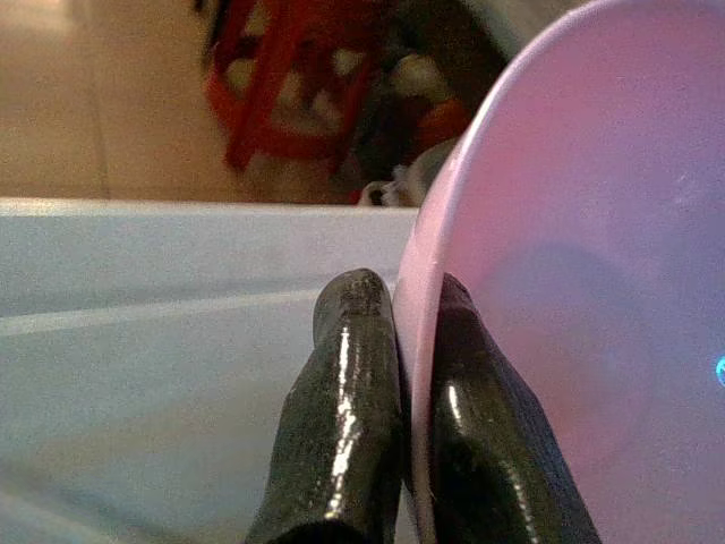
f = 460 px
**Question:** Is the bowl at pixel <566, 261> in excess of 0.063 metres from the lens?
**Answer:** Yes.

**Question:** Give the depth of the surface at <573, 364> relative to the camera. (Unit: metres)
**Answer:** 0.138 metres.

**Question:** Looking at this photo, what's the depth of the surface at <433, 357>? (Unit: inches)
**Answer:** 2.6 inches.

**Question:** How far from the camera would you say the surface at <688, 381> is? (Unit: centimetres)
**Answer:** 14.6 centimetres.

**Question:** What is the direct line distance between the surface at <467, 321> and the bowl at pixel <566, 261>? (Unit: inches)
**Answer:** 3.2 inches.

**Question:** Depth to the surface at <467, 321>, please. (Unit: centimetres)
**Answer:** 6.9 centimetres.

